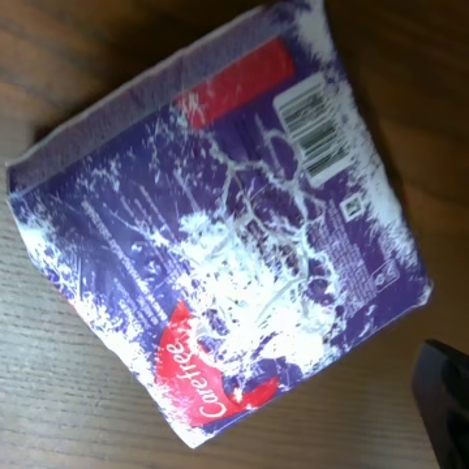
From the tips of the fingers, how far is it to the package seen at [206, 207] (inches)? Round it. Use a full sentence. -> The package seen at [206, 207] is located 2 inches from the end effector's fingertips.
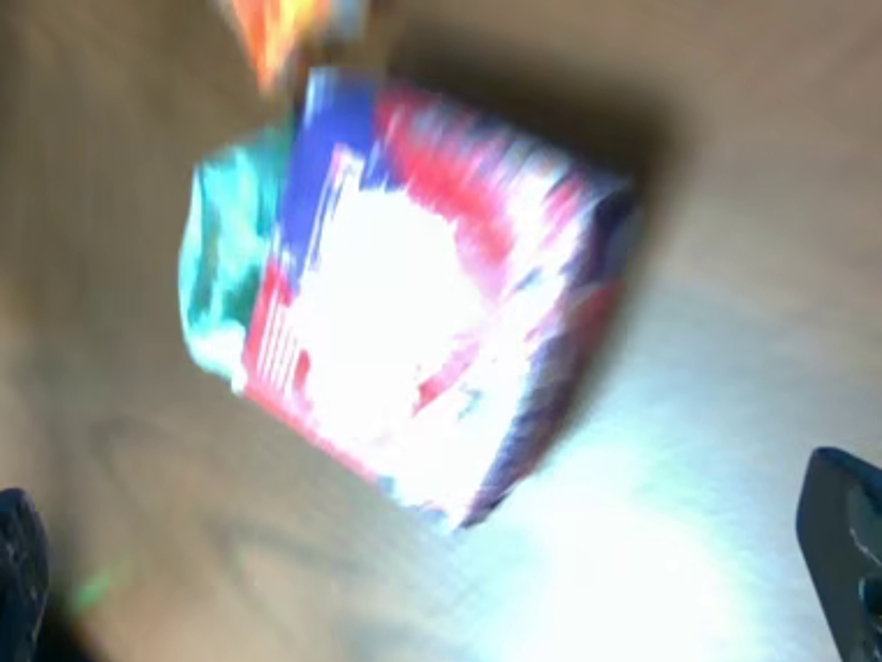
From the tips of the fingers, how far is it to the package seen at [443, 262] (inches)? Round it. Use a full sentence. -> The package seen at [443, 262] is located 6 inches from the end effector's fingertips.
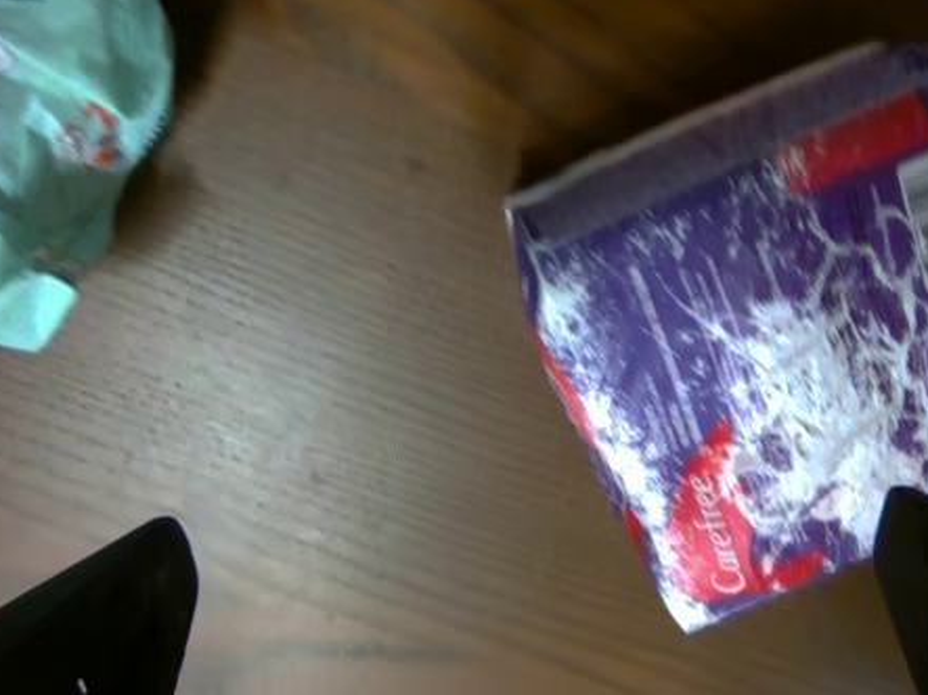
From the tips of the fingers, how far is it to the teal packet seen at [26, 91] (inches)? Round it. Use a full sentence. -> The teal packet seen at [26, 91] is located 6 inches from the end effector's fingertips.
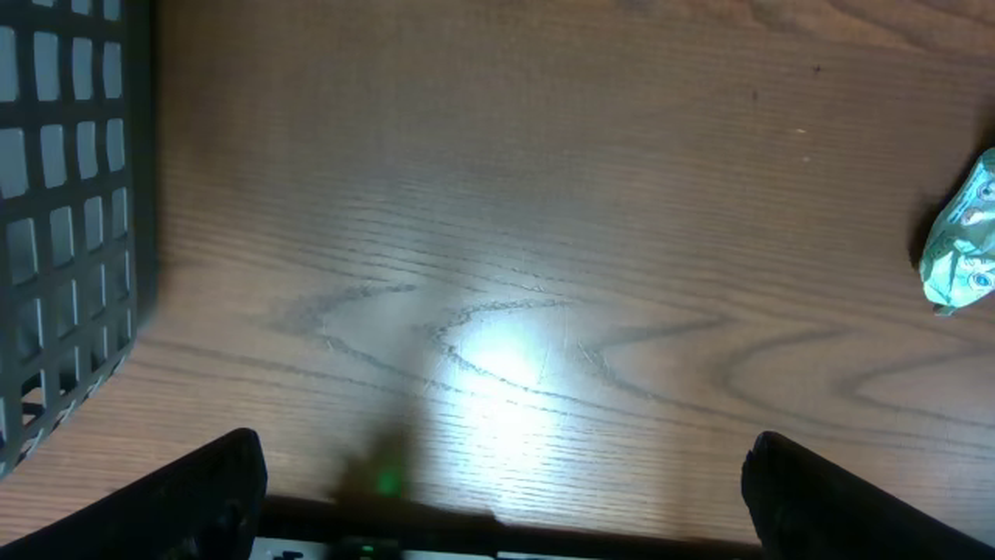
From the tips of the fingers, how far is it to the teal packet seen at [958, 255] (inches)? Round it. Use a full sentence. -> The teal packet seen at [958, 255] is located 14 inches from the end effector's fingertips.
